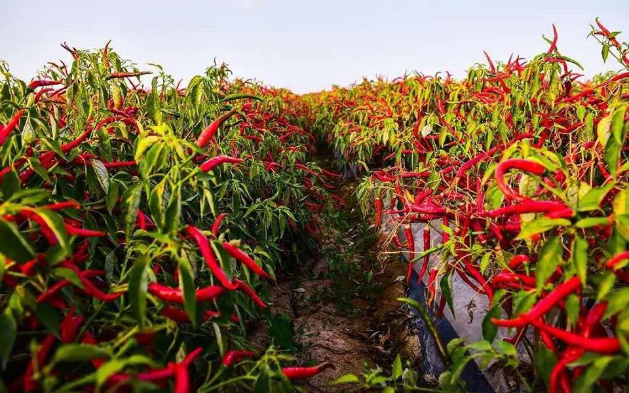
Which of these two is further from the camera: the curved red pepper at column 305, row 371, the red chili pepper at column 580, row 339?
I'd go with the curved red pepper.

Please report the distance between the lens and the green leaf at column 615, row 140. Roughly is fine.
Its depth is about 674 millimeters.

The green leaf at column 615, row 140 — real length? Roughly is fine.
That's around 92 millimeters.

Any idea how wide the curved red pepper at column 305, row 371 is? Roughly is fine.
Around 15 millimeters, I'd say.

